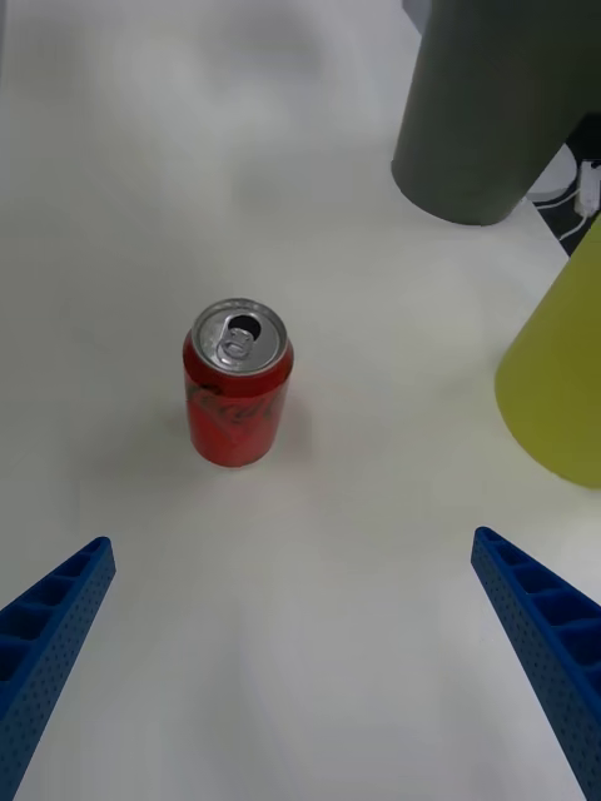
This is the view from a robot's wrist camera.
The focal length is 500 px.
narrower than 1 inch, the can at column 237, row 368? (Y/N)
N

